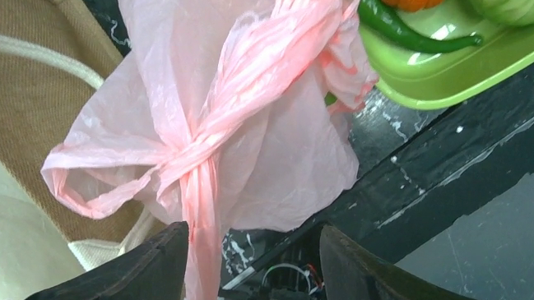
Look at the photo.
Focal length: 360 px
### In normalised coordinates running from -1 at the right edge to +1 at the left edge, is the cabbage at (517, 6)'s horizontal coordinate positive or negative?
negative

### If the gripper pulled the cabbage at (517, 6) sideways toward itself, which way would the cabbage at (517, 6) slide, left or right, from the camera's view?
left

